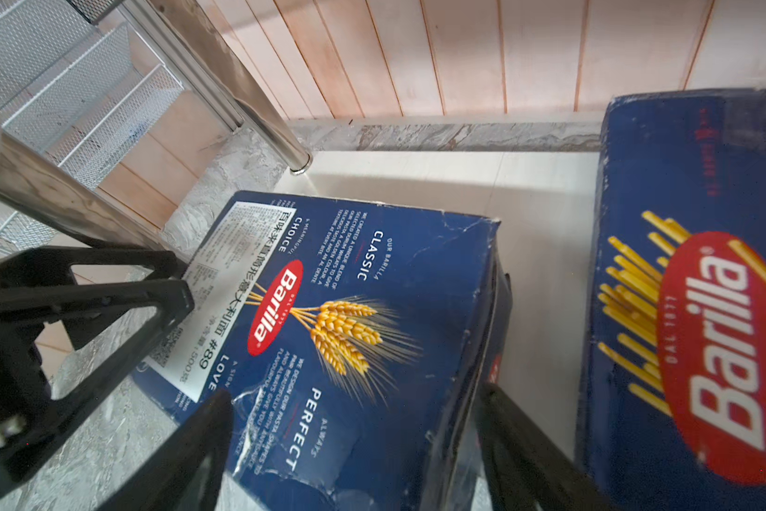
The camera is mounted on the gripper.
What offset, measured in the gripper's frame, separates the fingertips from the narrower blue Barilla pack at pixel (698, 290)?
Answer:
13.5 centimeters to the right, 1.2 centimeters up, 3.8 centimeters forward.
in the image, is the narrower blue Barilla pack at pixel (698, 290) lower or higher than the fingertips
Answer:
Higher.
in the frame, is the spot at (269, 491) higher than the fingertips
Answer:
No.
